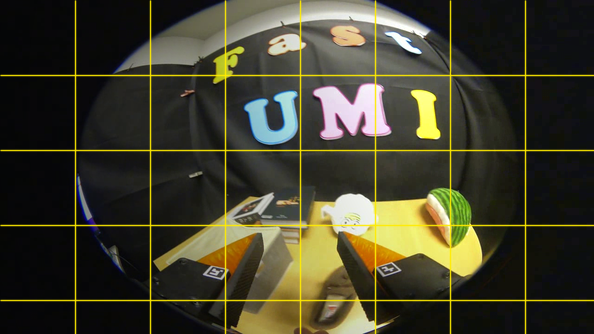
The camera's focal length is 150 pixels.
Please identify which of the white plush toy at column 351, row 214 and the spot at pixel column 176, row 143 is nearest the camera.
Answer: the white plush toy at column 351, row 214
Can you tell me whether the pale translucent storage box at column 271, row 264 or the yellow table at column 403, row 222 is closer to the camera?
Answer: the pale translucent storage box
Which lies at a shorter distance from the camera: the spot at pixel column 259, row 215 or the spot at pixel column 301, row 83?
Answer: the spot at pixel column 259, row 215
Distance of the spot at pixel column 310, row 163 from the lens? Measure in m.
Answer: 0.785 m
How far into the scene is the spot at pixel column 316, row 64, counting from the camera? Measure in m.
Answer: 0.588 m
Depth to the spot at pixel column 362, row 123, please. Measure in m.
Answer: 0.653 m
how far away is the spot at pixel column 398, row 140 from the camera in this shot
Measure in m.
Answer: 0.624 m
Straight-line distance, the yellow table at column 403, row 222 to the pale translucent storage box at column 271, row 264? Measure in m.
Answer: 0.465 m
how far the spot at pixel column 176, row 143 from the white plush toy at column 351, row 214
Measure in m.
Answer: 1.107 m
